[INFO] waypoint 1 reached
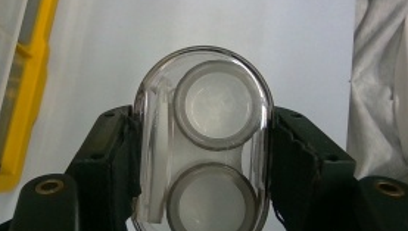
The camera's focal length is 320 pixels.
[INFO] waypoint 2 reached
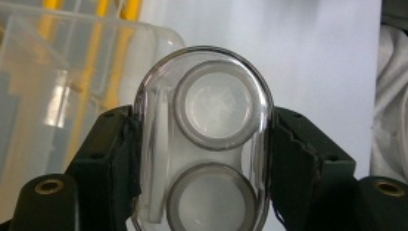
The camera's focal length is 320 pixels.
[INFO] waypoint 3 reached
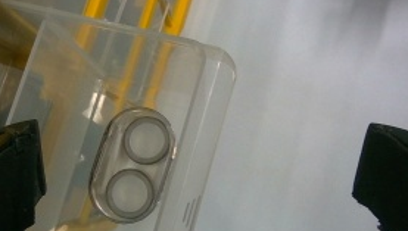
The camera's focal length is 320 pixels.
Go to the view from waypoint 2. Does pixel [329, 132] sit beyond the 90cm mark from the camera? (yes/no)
no
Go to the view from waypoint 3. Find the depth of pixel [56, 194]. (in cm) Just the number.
21.0
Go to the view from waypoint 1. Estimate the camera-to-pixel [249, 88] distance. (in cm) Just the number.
8.8
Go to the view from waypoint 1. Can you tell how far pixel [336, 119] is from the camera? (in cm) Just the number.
36.4
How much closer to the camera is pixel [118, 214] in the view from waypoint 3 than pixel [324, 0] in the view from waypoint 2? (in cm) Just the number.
30.0
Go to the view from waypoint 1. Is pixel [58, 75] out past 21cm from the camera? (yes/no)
yes
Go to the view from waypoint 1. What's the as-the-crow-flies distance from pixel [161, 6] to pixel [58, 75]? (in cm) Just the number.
13.9
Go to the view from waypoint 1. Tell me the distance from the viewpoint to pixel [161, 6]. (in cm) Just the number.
36.2
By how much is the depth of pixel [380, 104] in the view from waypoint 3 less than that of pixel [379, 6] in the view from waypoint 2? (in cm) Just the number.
6.7
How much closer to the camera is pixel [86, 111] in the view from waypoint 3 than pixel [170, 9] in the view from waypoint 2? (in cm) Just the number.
22.9
